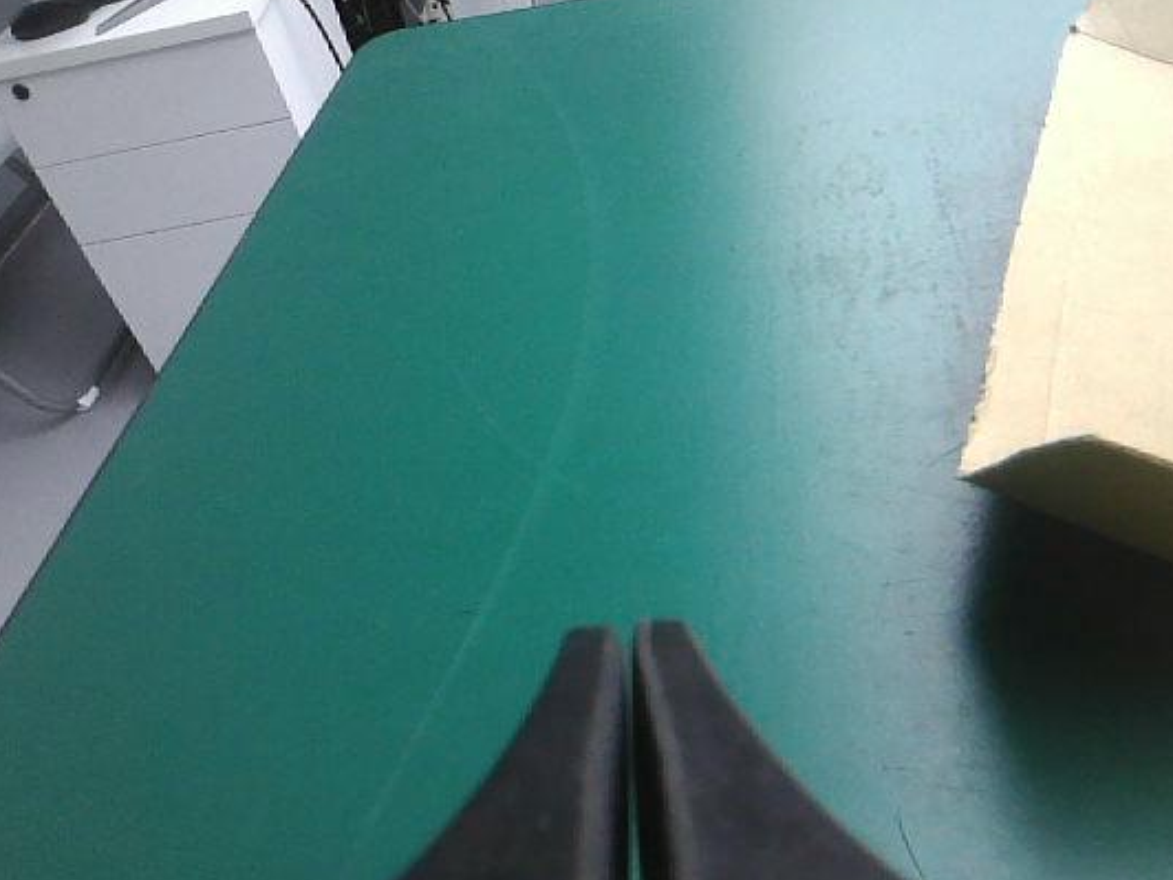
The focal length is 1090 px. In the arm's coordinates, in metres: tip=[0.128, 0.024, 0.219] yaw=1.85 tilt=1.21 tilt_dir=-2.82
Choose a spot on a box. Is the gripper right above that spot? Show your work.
Box: pixel (1163, 495)
Where the gripper would land: below the picture
Offset right in the picture ≈ 0.129 m
Offset up in the picture ≈ 0.126 m
Picture right, in the arm's axes = (cos(yaw), sin(yaw)) = (cos(1.85), sin(1.85)) = (-0.276, 0.961)
Picture up, in the arm's axes = (-sin(yaw), cos(yaw)) = (-0.961, -0.276)
Move = offset right * picture right + offset up * picture up = 0.129 * (-0.276, 0.961) + 0.126 * (-0.961, -0.276) = (-0.157, 0.089) m
New position = tip + move = (0.128, 0.024) + (-0.157, 0.089) = (-0.029, 0.113) m
Distance to move = sqrt((-0.157)^2 + 0.089^2) = 0.180 m
Lined up (within 0.02 m)? 0.180 >= 0.02, so no
